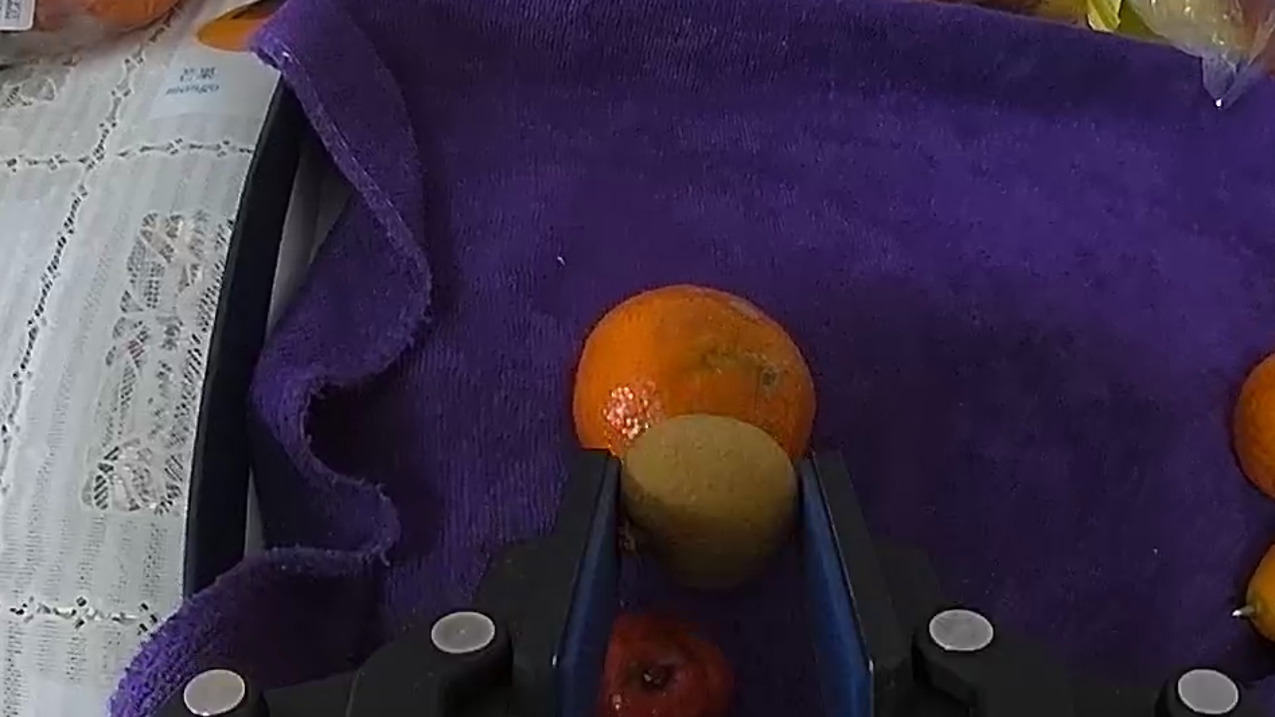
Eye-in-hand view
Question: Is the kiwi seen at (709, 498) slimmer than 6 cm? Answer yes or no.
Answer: Yes

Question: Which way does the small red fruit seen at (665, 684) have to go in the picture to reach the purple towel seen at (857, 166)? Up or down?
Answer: Up

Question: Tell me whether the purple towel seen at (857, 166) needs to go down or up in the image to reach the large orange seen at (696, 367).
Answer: Down

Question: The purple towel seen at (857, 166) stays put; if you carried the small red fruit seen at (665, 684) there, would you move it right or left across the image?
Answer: Right

